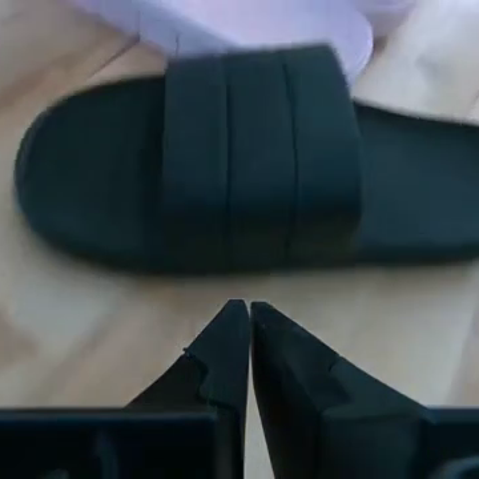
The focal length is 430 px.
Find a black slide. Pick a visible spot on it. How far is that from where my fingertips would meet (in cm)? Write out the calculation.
Where the fingertips would meet: pixel (249, 318), depth ≈ 11.0 cm
Black slide: pixel (216, 166), depth ≈ 14.7 cm
Forward = object depth - fingertip depth = 14.7 - 11.0 = 3.7 cm
Right of the fingertips ≈ -0.8 cm
Down from the fingertips ≈ -4.5 cm
Straight-line distance = √(forward² + right² + down²) = √(3.7² + (-0.8)² + (-4.5)²) = 5.9 cm
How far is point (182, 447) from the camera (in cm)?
3.5
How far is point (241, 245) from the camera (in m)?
0.158
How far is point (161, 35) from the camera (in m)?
0.229
